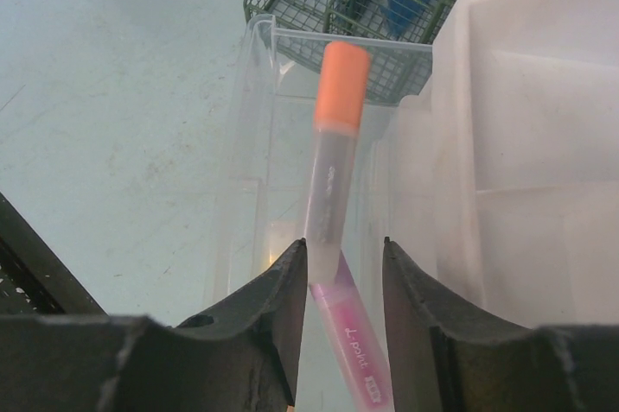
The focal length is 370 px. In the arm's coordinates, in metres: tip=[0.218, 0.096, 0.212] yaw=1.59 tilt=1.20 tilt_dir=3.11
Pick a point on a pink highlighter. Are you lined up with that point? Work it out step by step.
Pink highlighter: pixel (344, 71)
Where the gripper would land if it went straight down: (334, 261)
Offset right in the image ≈ -0.001 m
Offset up in the image ≈ 0.079 m
Image right, in the arm's axes = (cos(yaw), sin(yaw)) = (cos(1.59), sin(1.59)) = (-0.019, 1.000)
Image up, in the arm's axes = (-sin(yaw), cos(yaw)) = (-1.000, -0.019)
Move = offset right × image right + offset up × image up = -0.001 × (-0.019, 1.000) + 0.079 × (-1.000, -0.019) = (-0.079, -0.003) m
New position = tip + move = (0.218, 0.096) + (-0.079, -0.003) = (0.139, 0.093) m
Length of the move = √((-0.079)² + (-0.003)²) = 0.079 m
Lined up (within 0.02 m)? 0.079 ≥ 0.02, so no
